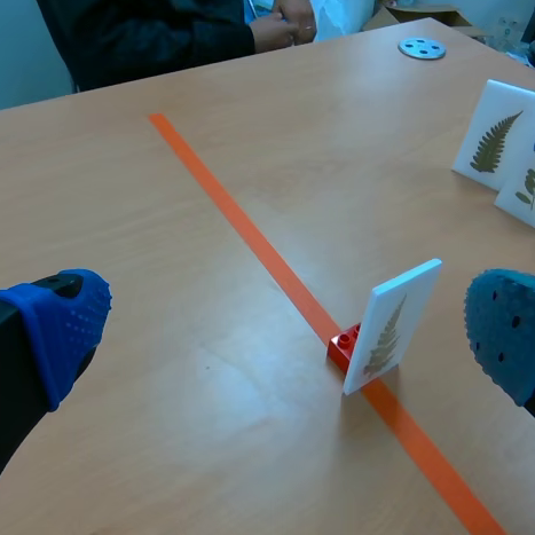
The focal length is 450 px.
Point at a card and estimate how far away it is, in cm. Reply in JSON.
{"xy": [398, 303], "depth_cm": 27.8}
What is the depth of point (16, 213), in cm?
43.9
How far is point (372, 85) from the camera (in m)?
0.627
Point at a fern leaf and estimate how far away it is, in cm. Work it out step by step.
Pixel: (486, 159)
Endpoints: (481, 171), (504, 119)
Size in pixels = √((504 - 481)² + (171 - 119)²) = 57 px
Actual size ≈ 5.9 cm
Distance from the camera = focal length × actual size / size in pixels = 450 × 5.9 / 57 = 46.6 cm
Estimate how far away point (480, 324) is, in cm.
10.4
